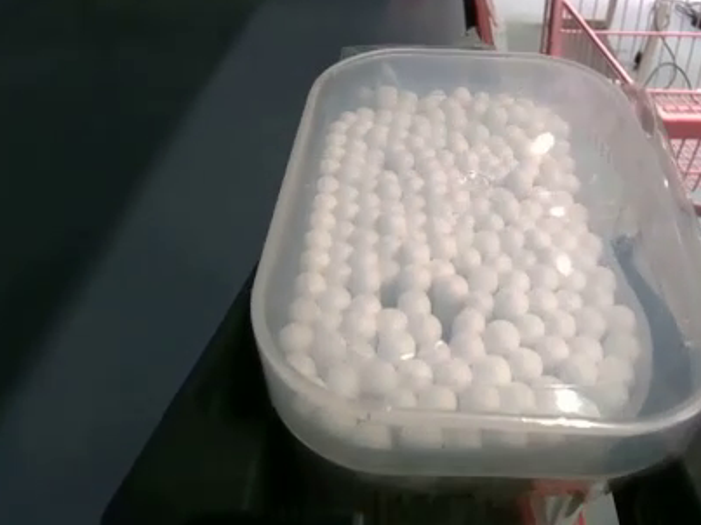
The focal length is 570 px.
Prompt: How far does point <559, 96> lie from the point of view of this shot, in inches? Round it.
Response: Estimated at 6 in.

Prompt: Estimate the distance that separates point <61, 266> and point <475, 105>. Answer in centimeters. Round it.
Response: Around 15 cm.

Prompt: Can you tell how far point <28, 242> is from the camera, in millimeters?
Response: I'd say 208 mm.

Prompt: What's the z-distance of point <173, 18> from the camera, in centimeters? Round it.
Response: It's 36 cm away.

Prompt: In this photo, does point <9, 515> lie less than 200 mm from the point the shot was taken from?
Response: yes

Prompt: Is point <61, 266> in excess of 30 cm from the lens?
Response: no

